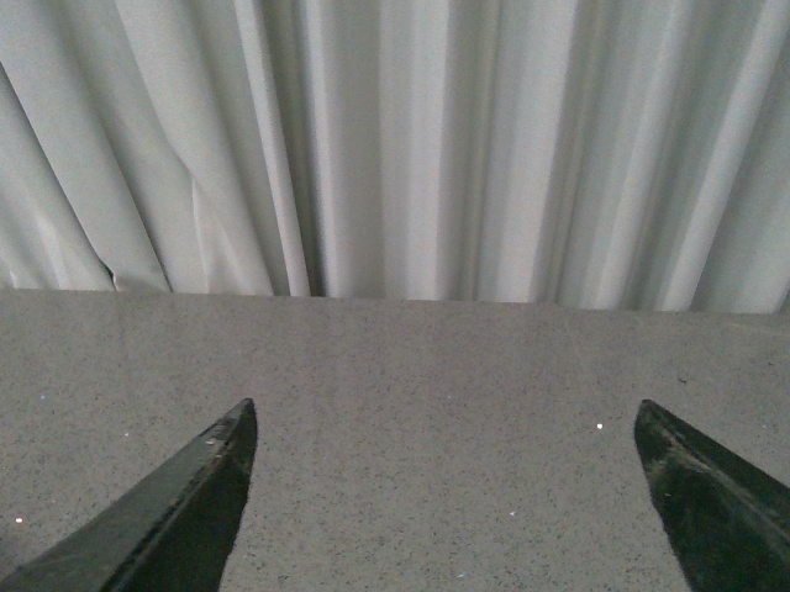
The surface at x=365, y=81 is 11 inches above the table.
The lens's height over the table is 14 inches.
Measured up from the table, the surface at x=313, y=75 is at 12 inches.
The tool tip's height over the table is 11 inches.
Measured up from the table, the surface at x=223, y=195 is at 6 inches.
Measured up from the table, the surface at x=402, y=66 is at 12 inches.
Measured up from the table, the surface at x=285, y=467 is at 0 inches.
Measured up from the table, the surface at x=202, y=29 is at 13 inches.
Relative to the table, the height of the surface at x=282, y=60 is 12 inches.
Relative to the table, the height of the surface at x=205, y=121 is 10 inches.
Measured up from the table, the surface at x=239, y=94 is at 11 inches.
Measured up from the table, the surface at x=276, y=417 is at 0 inches.
